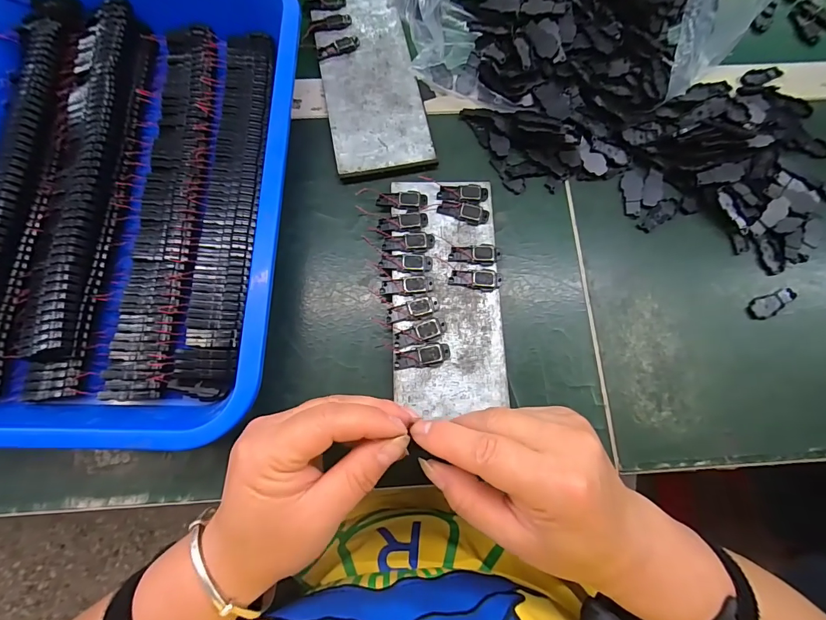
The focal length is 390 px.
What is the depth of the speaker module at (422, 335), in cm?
27.7
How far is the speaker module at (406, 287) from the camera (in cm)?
28.7
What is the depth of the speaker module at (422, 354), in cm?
27.2
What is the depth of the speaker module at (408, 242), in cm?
29.4
